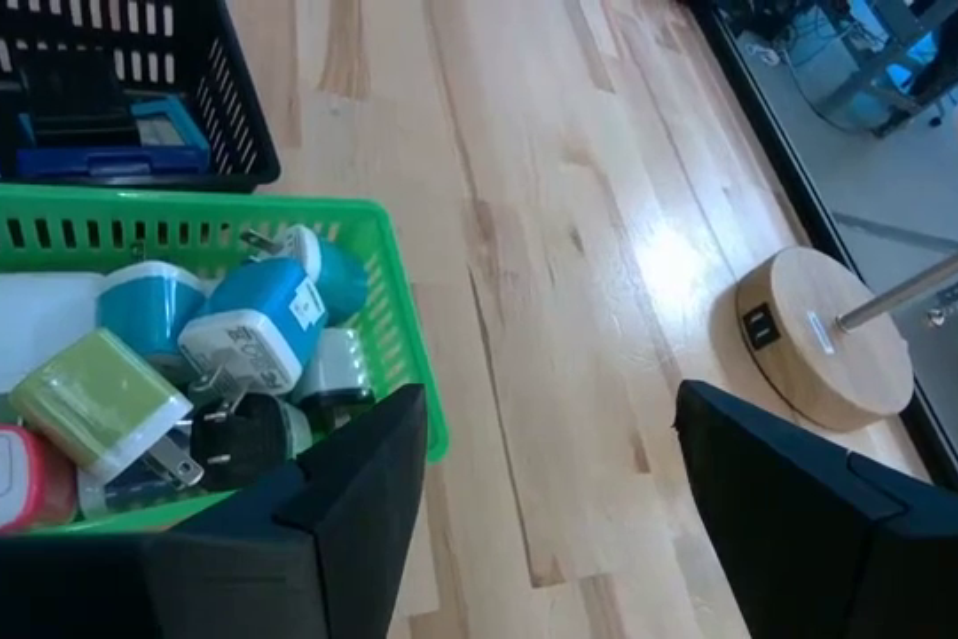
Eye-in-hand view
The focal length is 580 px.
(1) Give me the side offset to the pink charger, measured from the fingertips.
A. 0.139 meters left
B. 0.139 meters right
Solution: A. 0.139 meters left
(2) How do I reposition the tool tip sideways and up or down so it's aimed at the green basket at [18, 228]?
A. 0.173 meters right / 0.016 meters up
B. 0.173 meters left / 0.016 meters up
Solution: B. 0.173 meters left / 0.016 meters up
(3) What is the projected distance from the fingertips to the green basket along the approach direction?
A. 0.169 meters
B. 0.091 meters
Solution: B. 0.091 meters
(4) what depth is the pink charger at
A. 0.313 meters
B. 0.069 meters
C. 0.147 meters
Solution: C. 0.147 meters
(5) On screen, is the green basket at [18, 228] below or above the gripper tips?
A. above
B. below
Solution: A. above
